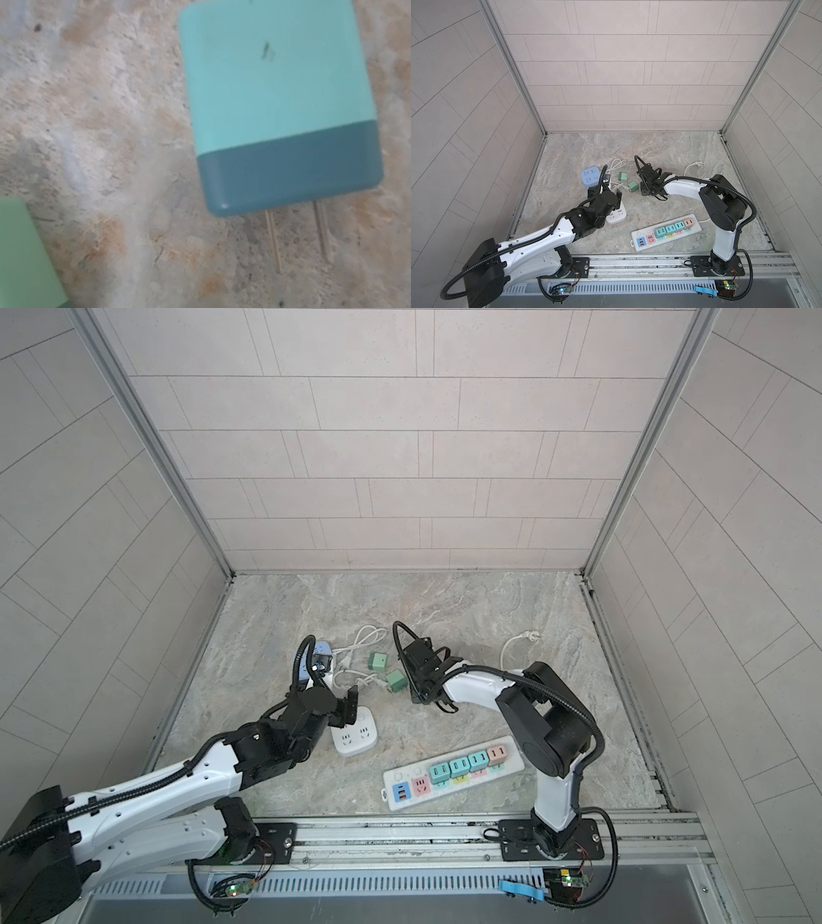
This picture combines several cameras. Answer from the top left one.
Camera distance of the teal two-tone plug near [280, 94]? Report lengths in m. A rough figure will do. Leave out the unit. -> 0.07
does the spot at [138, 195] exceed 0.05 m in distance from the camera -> Yes.
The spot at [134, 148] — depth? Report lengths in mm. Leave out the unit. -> 101
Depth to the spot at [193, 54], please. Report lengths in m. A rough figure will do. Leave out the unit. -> 0.08
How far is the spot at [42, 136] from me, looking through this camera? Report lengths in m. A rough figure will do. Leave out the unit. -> 0.11
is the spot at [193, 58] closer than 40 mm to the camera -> No.
